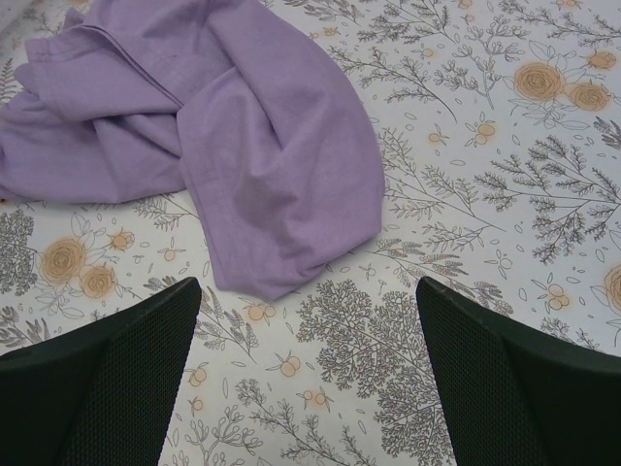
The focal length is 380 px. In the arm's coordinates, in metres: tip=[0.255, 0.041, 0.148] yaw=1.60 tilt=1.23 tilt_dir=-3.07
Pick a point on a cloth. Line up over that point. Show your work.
Cloth: pixel (156, 96)
Going straight down, the gripper lands at: (332, 329)
Gap right in the picture ≈ -0.137 m
Gap up in the picture ≈ 0.182 m
Picture right, in the arm's axes = (cos(yaw), sin(yaw)) = (cos(1.60), sin(1.60)) = (-0.029, 1.000)
Picture up, in the arm's axes = (-sin(yaw), cos(yaw)) = (-1.000, -0.029)
Move = gap right × picture right + gap up × picture up = -0.137 × (-0.029, 1.000) + 0.182 × (-1.000, -0.029) = (-0.178, -0.142) m
New position = tip + move = (0.255, 0.041) + (-0.178, -0.142) = (0.077, -0.101) m
Length of the move = √((-0.178)² + (-0.142)²) = 0.228 m
Lined up before moving (within 0.02 m)? 0.228 ≥ 0.02, so no
